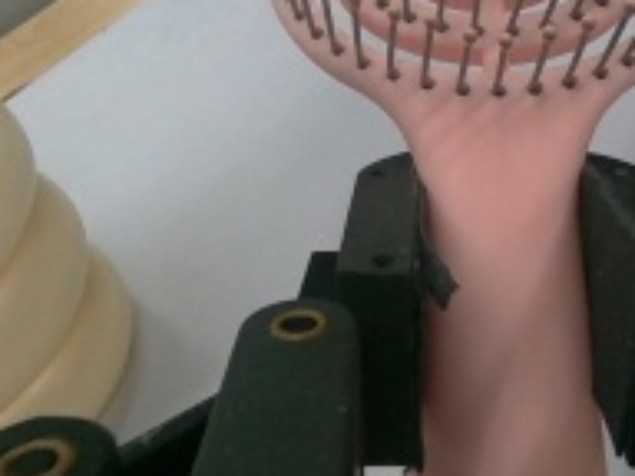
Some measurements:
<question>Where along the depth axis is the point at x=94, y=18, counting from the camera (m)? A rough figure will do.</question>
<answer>Maybe 0.48 meters.</answer>
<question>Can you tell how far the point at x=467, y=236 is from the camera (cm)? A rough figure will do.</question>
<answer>Depth: 9 centimeters.</answer>
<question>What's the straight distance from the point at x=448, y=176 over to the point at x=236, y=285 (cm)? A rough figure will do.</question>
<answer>I get 19 centimeters.</answer>
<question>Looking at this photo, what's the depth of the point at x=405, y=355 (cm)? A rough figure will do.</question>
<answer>Its depth is about 8 centimeters.</answer>
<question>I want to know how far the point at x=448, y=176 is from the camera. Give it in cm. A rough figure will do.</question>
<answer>Somewhere near 9 centimeters.</answer>
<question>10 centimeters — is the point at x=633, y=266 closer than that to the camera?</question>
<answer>Yes</answer>
